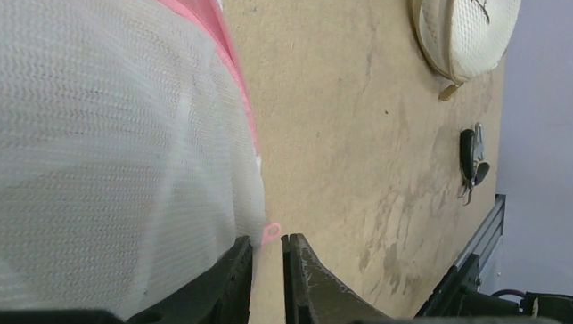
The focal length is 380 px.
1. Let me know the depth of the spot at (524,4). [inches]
21.7 inches
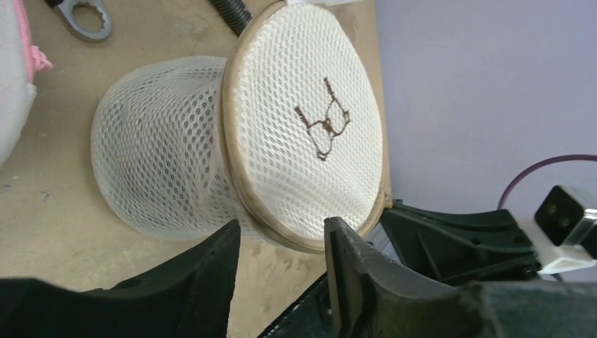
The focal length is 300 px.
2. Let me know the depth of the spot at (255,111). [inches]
5.9 inches
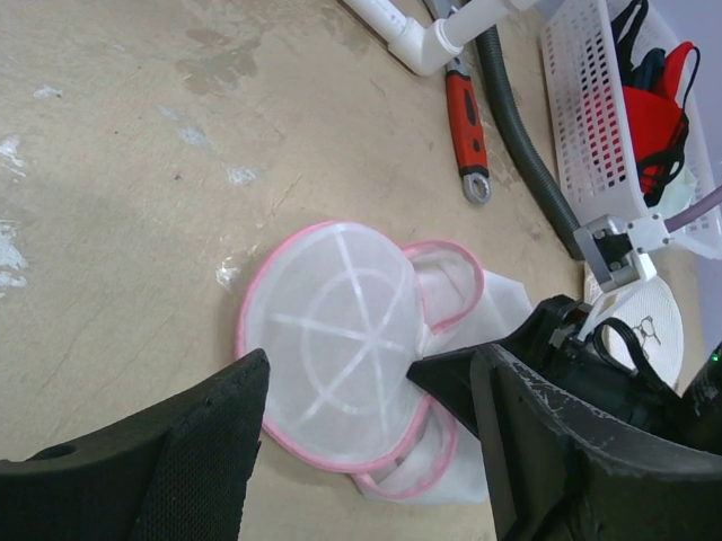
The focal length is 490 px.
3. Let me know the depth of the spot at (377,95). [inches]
16.2 inches
